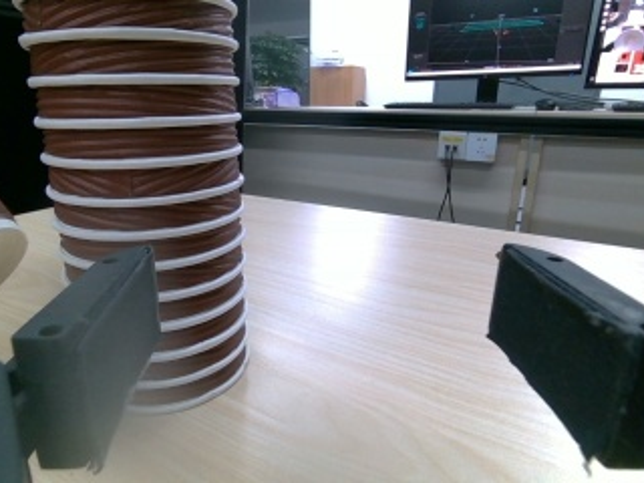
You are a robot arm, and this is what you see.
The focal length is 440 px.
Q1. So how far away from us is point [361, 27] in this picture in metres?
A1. 4.31 m.

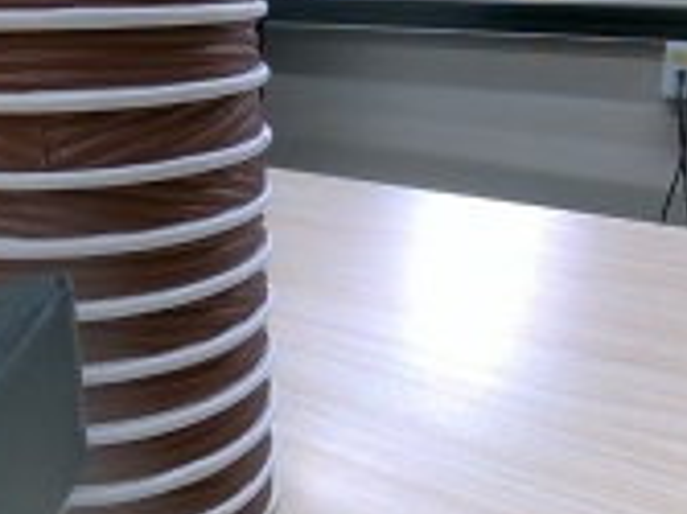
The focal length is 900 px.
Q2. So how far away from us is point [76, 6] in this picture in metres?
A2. 0.16 m.

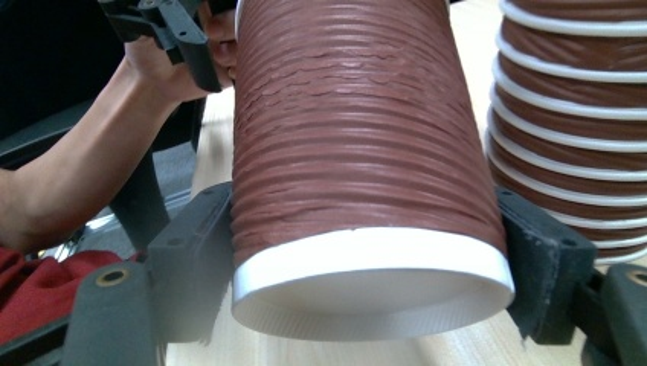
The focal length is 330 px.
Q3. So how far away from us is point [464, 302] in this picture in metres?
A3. 0.07 m.

